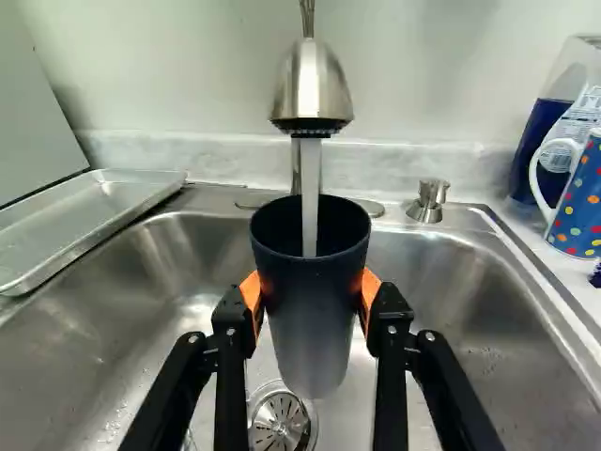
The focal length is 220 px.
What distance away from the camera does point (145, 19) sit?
353 mm

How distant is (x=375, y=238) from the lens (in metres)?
0.336

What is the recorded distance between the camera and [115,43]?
14.91 inches

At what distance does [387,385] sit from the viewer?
0.310 ft

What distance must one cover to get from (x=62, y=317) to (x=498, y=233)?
0.577 meters

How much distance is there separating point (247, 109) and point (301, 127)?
1.154 feet

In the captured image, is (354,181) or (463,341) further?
(354,181)

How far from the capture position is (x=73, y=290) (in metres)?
0.264

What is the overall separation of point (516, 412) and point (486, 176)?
0.341m

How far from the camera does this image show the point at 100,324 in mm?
299

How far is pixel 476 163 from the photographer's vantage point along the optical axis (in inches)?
14.78

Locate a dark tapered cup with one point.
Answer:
[315, 324]

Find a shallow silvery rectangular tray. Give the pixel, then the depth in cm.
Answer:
[80, 221], 35.0 cm

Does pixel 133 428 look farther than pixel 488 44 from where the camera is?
No

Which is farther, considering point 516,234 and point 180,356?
point 516,234

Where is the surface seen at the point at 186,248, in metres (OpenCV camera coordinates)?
(-0.220, 0.025, 0.394)

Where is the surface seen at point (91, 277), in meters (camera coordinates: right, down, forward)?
(-0.284, 0.056, 0.282)

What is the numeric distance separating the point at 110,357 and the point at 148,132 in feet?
1.365

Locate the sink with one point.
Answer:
[470,292]

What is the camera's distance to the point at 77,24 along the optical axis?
36.7 centimetres
